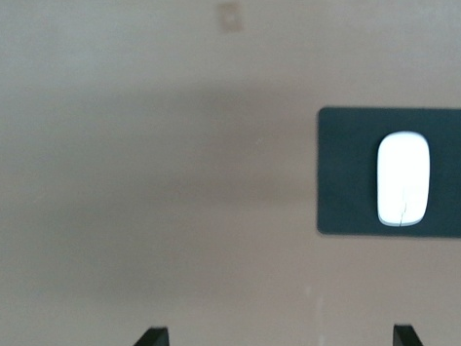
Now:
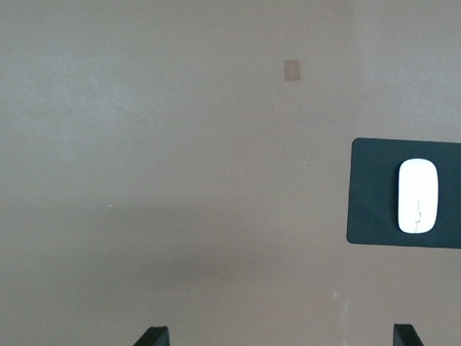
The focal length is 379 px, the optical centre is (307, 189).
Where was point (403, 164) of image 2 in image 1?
[384, 140]
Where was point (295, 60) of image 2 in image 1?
[232, 2]
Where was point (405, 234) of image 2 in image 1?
[389, 225]
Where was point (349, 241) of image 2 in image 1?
[320, 232]
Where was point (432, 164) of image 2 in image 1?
[423, 138]
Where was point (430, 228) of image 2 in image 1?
[419, 218]
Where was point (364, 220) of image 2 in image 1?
[338, 208]
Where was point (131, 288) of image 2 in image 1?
[80, 283]
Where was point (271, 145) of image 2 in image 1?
[213, 121]
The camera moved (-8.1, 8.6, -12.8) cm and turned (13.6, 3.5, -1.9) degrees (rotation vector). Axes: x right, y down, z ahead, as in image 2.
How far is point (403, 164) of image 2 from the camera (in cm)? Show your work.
Match in image 1: (384, 140)
Lens distortion: small
With the camera's turn undone = (384, 140) rotated by (-13.6, -3.5, 1.9) degrees = (360, 233)
Shift in y = 233 − 164 = 69 px
Pixels from centre = 233 − 189 = 44 px
Depth = (focal length × move down − pixels from centre × move ahead) / shift = (379 × 8.6 − 44 × (-12.8)) / 69 = (3259.4 − (-563.2)) / 69 = 3822.6 / 69 = 55.4 cm
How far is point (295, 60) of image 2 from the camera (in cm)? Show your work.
Match in image 1: (232, 2)
Lens distortion: small
With the camera's turn undone = (232, 2) rotated by (-13.6, -3.5, 1.9) degrees = (219, 100)
Shift in x = 219 − 295 = -76 px
Pixels from centre = 219 − 307 = -88 px
Depth = (focal length × move right − pixels from centre × move ahead) / shift = (379 × (-8.1) − (-88) × (-12.8)) / (-76) = (-3069.9 − 1126.4) / (-76) = -4196.3 / (-76) = 55.2 cm
